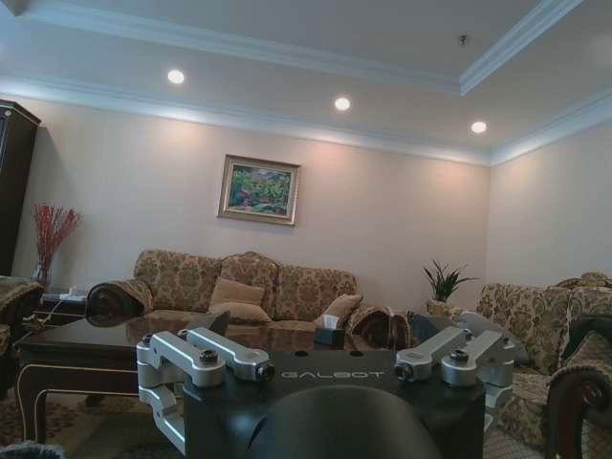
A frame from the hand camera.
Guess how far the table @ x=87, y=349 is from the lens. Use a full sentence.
Seen from the camera, the table @ x=87, y=349 lies at a depth of 1.50 m.
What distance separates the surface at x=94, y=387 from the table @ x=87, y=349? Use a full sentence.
In the real scene, the surface at x=94, y=387 and the table @ x=87, y=349 are separated by 0.16 m, point to point.
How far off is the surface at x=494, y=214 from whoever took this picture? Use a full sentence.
The surface at x=494, y=214 is at a depth of 4.14 m.
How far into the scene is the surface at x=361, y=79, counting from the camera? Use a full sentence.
The surface at x=361, y=79 sits 3.12 m from the camera.
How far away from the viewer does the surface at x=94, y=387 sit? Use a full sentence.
The range from the camera to the surface at x=94, y=387 is 1.50 m.
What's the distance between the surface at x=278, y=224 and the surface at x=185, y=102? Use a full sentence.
From the surface at x=278, y=224 to the surface at x=185, y=102 it is 1.58 m.
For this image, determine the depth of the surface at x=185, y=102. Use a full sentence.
The distance between the lens and the surface at x=185, y=102 is 3.85 m.
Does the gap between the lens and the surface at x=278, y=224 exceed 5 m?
No
